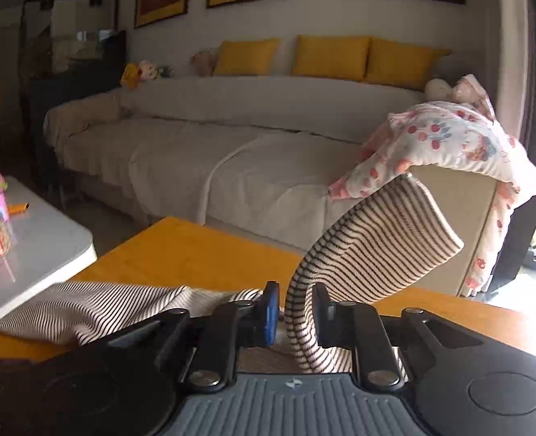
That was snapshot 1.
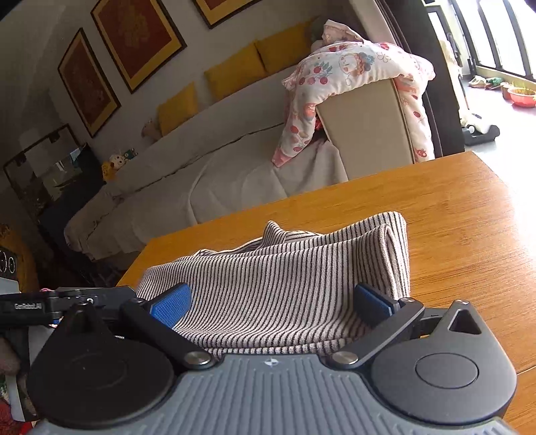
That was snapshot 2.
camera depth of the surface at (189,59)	1.41m
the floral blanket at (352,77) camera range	0.53m
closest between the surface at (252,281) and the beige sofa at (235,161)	The surface at (252,281)
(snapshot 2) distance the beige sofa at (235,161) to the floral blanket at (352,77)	0.61m
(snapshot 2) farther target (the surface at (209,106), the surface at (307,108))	The surface at (209,106)
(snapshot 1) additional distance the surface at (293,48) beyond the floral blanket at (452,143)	0.97m
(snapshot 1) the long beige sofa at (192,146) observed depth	1.24m
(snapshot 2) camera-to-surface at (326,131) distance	0.68m
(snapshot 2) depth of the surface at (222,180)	0.95m
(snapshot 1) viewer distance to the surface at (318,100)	1.42m
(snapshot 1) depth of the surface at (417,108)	0.66m
